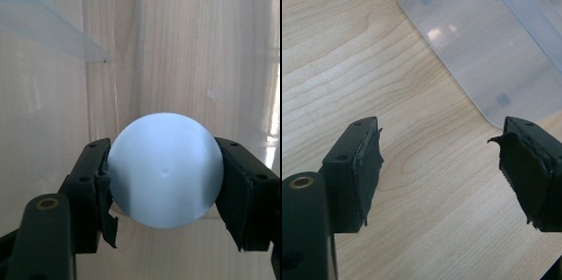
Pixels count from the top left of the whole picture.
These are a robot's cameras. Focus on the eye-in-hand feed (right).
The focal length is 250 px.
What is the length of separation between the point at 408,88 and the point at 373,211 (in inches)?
4.01

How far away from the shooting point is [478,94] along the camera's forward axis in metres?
0.22

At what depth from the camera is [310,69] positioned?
196mm

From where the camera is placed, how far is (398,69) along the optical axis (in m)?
0.21

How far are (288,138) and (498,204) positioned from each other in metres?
0.17

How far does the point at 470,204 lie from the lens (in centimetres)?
19.7

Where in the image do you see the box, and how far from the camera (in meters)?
(501,75), 0.233 meters

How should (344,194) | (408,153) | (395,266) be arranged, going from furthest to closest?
(408,153) > (395,266) > (344,194)

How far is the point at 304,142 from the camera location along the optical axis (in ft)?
0.59

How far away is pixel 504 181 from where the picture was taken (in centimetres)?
20.8

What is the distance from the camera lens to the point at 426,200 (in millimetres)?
190

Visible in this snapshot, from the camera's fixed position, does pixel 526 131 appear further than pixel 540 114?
No

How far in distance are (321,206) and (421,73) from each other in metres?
0.17

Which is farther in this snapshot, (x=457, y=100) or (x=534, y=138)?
(x=457, y=100)

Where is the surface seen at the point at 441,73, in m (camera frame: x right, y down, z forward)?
(0.017, -0.057, 0.220)

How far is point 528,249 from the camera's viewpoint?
0.650 feet

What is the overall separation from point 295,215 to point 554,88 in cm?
25.2

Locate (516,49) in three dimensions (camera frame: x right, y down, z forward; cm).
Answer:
(9.1, -8.8, 24.4)
